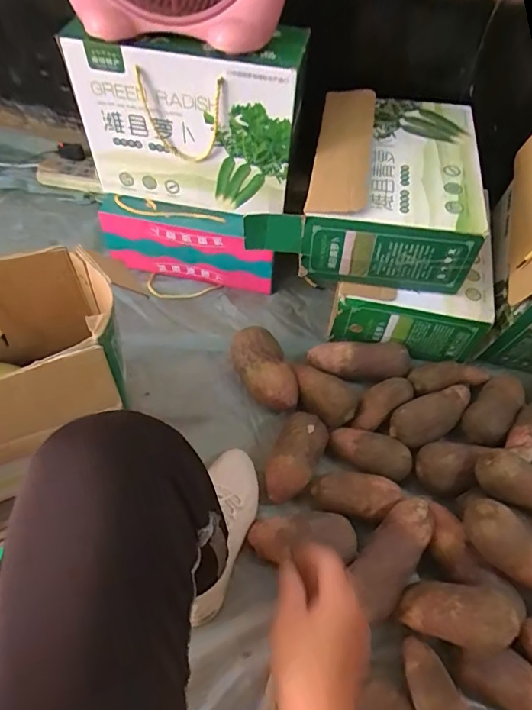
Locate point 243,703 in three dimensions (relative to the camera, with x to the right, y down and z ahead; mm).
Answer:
(-28, 442, 587)

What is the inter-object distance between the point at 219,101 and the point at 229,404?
1.609 ft

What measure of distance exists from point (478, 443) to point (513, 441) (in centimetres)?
5.5

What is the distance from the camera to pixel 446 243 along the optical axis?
0.699m

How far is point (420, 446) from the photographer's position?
75.6 centimetres

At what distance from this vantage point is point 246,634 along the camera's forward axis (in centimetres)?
62.9

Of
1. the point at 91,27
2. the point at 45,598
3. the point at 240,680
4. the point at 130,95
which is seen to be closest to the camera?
the point at 45,598

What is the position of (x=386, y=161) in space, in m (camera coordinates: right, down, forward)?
(0.204, -0.327, 0.786)

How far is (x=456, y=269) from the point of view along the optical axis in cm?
74.7

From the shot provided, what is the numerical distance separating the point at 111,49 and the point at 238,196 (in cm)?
29.1

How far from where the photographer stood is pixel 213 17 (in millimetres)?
686

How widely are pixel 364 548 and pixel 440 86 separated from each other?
1.149 m

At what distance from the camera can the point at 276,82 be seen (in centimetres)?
68.1

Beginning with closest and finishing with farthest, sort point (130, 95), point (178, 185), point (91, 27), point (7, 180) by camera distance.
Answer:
point (91, 27) < point (130, 95) < point (178, 185) < point (7, 180)

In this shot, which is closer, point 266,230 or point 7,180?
point 266,230

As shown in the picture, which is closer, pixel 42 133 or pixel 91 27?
pixel 91 27

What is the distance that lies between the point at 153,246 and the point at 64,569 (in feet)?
2.388

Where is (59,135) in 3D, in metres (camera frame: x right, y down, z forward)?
(-0.541, -0.576, 1.224)

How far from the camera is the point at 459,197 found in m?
0.729

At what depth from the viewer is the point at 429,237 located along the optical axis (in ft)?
2.289

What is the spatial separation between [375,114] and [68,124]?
0.807 meters

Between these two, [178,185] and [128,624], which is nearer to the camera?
[128,624]

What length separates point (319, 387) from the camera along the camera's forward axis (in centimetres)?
76.6
